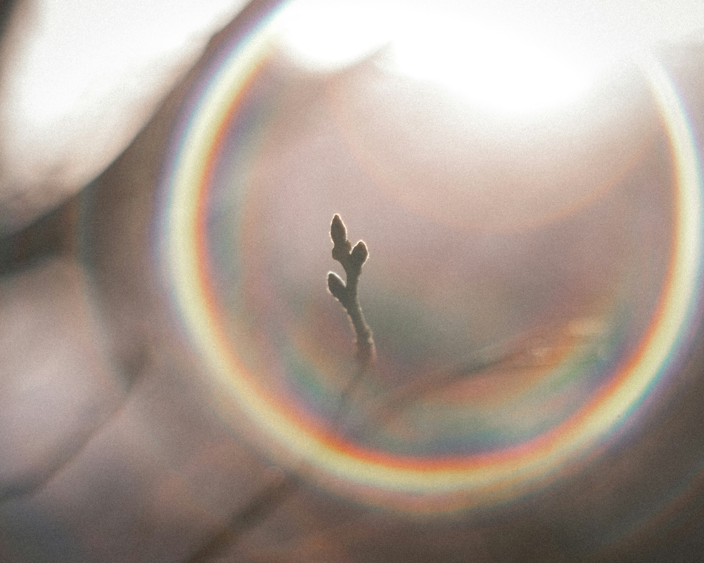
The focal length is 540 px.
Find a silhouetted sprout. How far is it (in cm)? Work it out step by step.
Pixel: (350, 288)
Edge pixels: (337, 215), (367, 366)
Apparent span = √((367 − 337)² + (366 − 215)²) = 154 px
True span ≈ 3.6 cm
Distance = focal length × true span ÷ apparent span = 540 × 3.6 ÷ 154 = 12.6 cm
